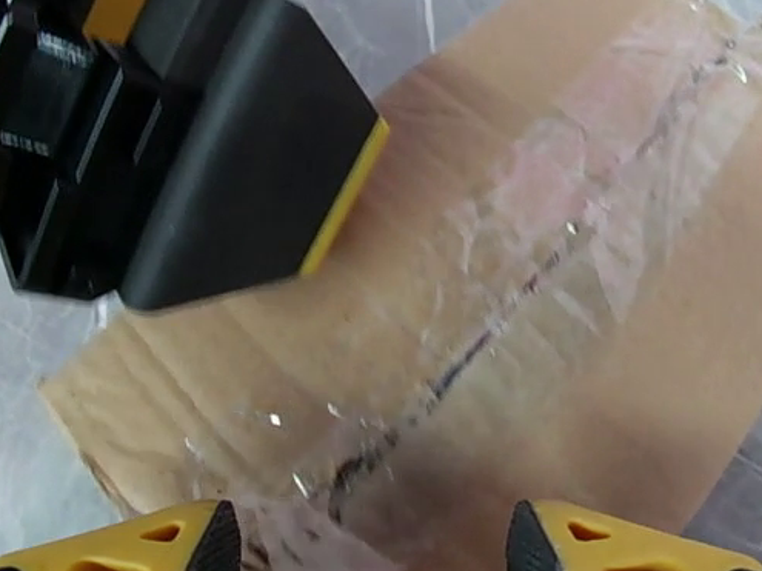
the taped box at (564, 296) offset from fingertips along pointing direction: 0.055 metres
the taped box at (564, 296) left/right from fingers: 0.040 metres to the right
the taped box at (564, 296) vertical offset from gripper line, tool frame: 0.004 metres up
